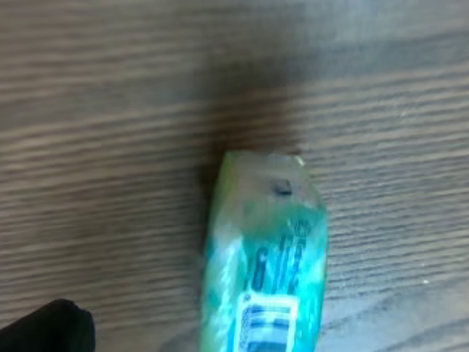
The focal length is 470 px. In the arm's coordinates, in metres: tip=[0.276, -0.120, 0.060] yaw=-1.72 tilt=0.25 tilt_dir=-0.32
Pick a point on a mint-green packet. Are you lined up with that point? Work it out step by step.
Mint-green packet: pixel (267, 220)
Where the gripper would land: (280, 284)
Error right in the picture ≈ -0.004 m
Error up in the picture ≈ 0.017 m
Picture right, in the arm's axes = (cos(yaw), sin(yaw)) = (cos(-1.72), sin(-1.72)) = (-0.149, -0.989)
Picture up, in the arm's axes = (-sin(yaw), cos(yaw)) = (0.989, -0.149)
Move = error right × picture right + error up × picture up = -0.004 × (-0.149, -0.989) + 0.017 × (0.989, -0.149) = (0.017, 0.001) m
Goal = tip + move = (0.276, -0.120) + (0.017, 0.001) = (0.293, -0.119) m
Distance to move = √(0.017² + 0.001²) = 0.017 m
Lined up (within 0.02 m)? 0.017 < 0.02, so yes
